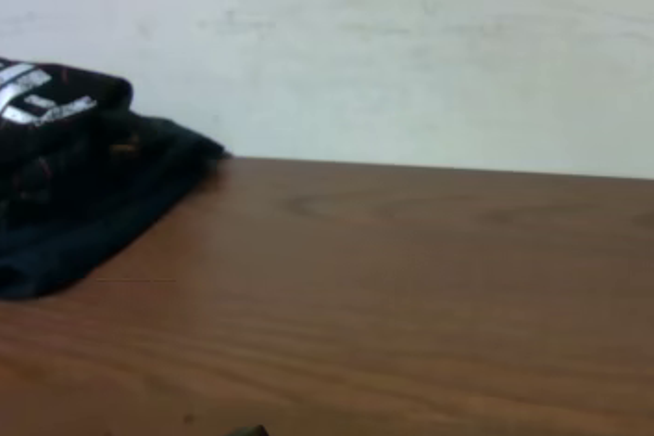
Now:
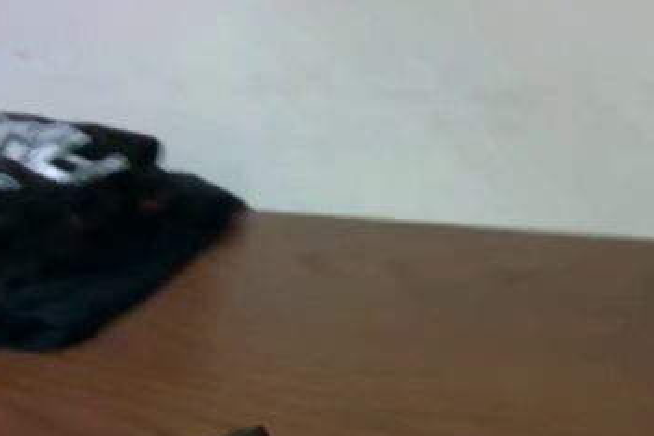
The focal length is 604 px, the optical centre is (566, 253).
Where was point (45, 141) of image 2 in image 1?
[7, 83]
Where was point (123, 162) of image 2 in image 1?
[92, 105]
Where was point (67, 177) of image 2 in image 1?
[32, 120]
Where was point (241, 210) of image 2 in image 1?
[221, 157]
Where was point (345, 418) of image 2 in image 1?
[334, 360]
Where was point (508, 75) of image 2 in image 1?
[493, 7]
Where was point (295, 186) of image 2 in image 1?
[276, 130]
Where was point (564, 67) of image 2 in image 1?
out of view
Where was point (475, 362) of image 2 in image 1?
[465, 303]
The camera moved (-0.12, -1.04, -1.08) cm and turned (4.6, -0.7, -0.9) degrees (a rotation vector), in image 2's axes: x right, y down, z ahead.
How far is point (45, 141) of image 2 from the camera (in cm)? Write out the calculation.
Match in image 1: (7, 83)
Lens distortion: too large to triangulate
Depth ≈ 48.4 cm
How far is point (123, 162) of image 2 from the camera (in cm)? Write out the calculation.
Match in image 1: (92, 105)
Lens distortion: too large to triangulate
Depth ≈ 50.0 cm
